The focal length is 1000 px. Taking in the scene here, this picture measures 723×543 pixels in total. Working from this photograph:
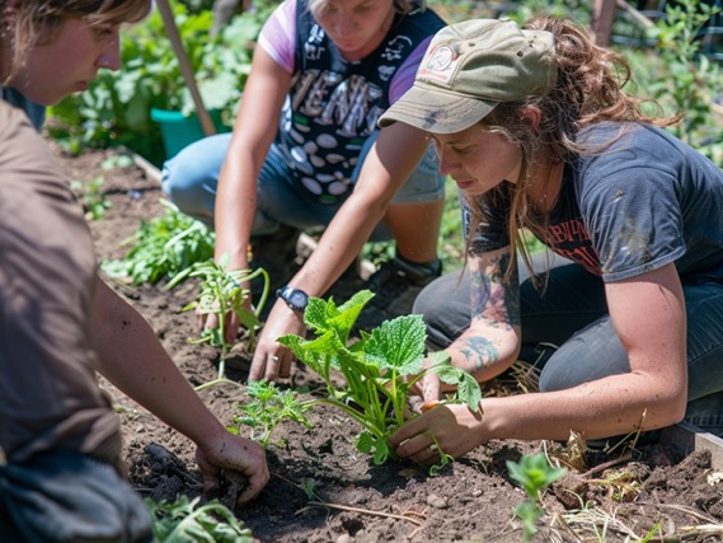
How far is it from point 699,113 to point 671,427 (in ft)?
7.87

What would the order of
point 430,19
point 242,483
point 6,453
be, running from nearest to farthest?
point 6,453, point 242,483, point 430,19

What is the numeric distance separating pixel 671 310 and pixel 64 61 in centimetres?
139

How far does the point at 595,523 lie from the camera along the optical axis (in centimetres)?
228

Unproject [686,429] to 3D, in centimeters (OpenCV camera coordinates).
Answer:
(83, 40, 254)

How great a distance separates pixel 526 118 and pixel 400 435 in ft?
2.64

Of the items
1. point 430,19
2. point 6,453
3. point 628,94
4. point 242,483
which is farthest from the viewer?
point 430,19

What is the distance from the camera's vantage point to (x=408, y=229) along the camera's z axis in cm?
359

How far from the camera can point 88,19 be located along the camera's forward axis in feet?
5.87

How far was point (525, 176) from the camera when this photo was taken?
2.42 metres

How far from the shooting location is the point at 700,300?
2567mm

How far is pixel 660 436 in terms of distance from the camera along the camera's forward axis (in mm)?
2605

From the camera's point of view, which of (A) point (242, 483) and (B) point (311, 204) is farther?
(B) point (311, 204)

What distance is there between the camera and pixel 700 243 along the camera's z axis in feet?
8.38

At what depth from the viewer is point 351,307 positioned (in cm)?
234

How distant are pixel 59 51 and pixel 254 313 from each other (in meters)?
1.40

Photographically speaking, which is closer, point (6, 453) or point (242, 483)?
point (6, 453)

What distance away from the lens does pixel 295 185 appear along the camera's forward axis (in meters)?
3.65

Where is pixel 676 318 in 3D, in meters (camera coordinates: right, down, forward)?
(0.71, 0.11, 2.25)

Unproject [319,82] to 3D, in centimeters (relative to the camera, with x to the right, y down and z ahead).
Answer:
(-14, -63, 332)

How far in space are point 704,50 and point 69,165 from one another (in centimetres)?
380

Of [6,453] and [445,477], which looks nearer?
[6,453]

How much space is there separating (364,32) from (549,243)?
860mm
